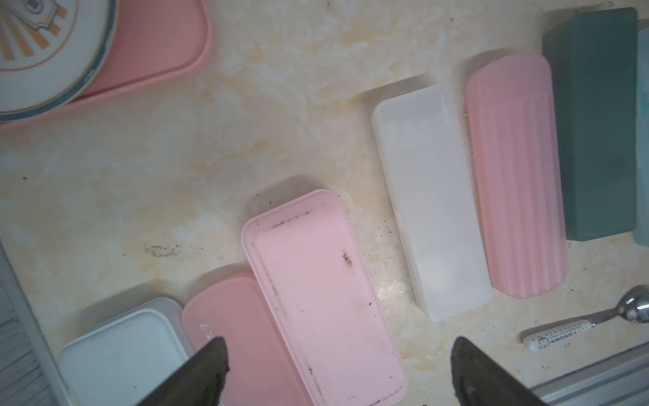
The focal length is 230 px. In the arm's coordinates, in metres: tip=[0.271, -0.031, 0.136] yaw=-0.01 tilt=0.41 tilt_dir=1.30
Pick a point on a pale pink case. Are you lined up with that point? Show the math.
Pale pink case: pixel (316, 281)
Spot straight below the gripper: (318, 267)
Error right in the picture ≈ -0.001 m
Error up in the picture ≈ -0.011 m
Picture right, in the arm's axes = (cos(yaw), sin(yaw)) = (cos(-0.01), sin(-0.01)) = (1.000, -0.010)
Picture up, in the arm's axes = (-sin(yaw), cos(yaw)) = (0.010, 1.000)
Move = error right × picture right + error up × picture up = -0.001 × (1.000, -0.010) + (-0.011) × (0.010, 1.000) = (-0.001, -0.011) m
New position = tip + move = (0.271, -0.031) + (-0.001, -0.011) = (0.270, -0.042) m
Distance to move = √((-0.001)² + (-0.011)²) = 0.011 m
Lined up (within 0.02 m)? 0.011 < 0.02, so yes
